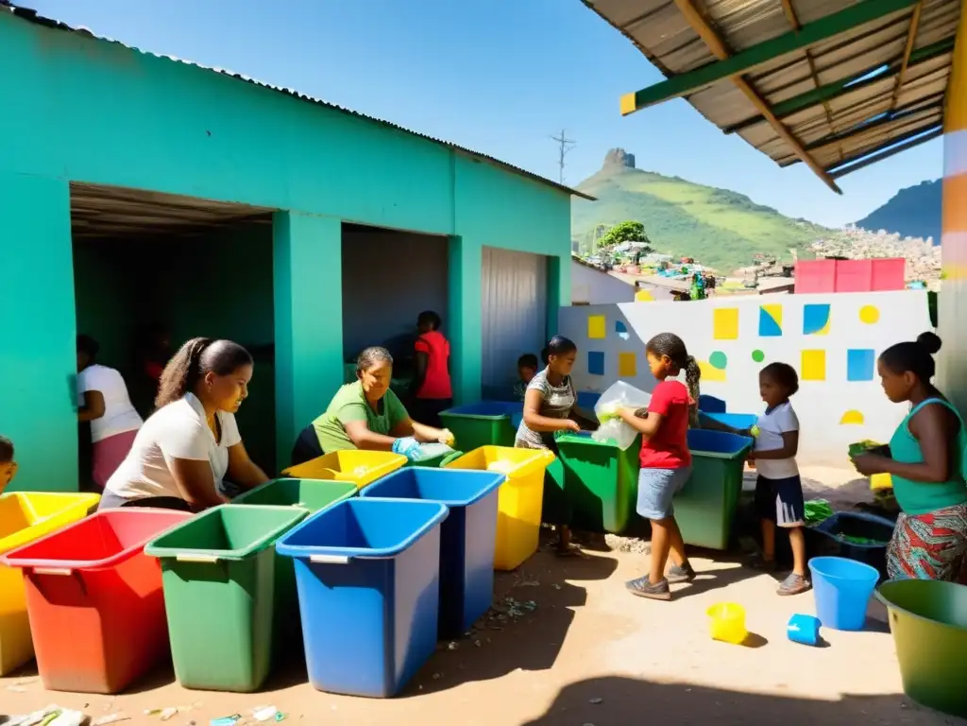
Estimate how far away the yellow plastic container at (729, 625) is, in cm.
385.4
